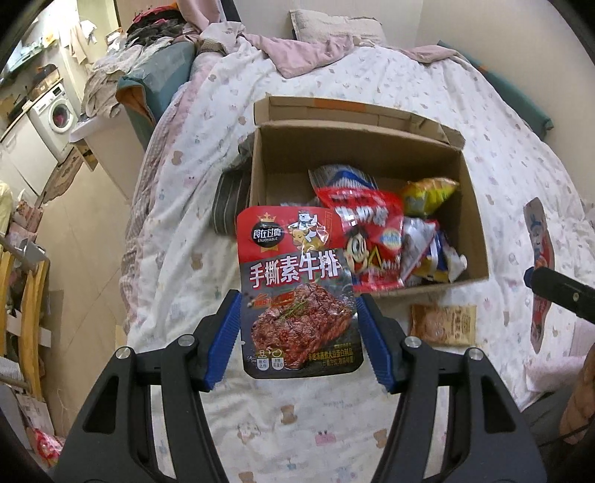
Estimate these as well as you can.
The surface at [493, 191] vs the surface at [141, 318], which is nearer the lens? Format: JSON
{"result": "surface at [141, 318]"}
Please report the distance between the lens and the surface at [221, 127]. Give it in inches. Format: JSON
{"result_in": 16.0}
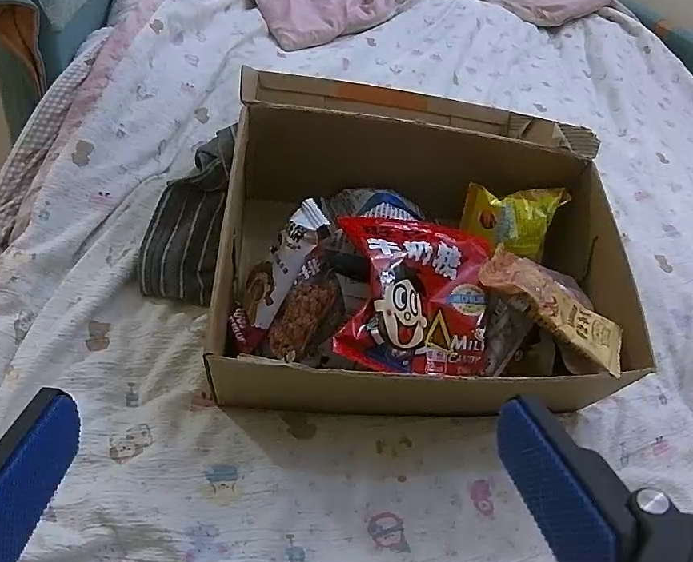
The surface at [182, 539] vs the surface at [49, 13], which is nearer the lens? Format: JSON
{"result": "surface at [182, 539]"}
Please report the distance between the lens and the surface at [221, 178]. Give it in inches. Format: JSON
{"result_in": 15.1}
